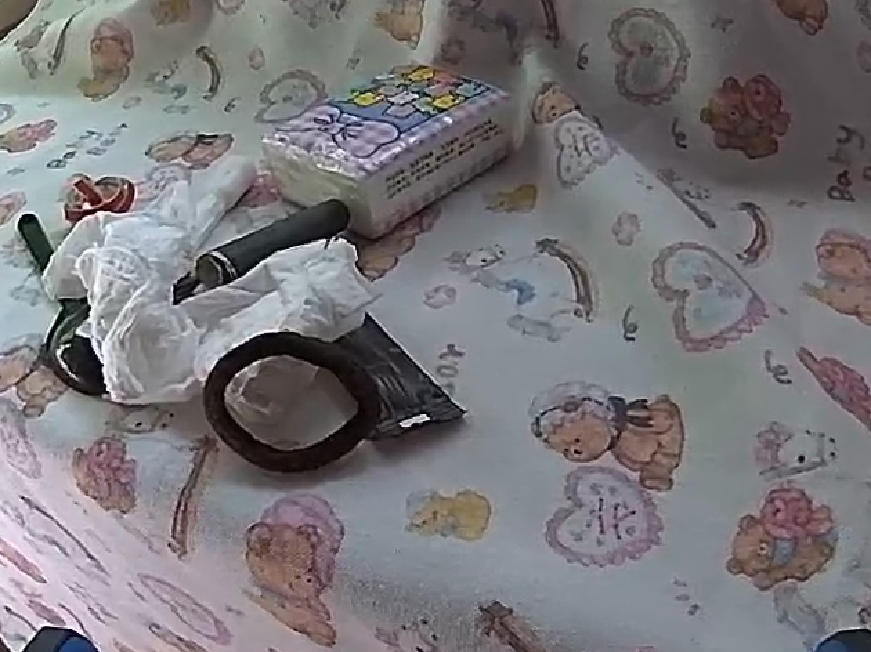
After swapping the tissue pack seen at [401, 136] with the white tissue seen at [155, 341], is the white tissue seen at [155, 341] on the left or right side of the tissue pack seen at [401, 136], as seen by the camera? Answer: right
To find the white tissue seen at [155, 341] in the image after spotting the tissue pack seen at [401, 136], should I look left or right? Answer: left
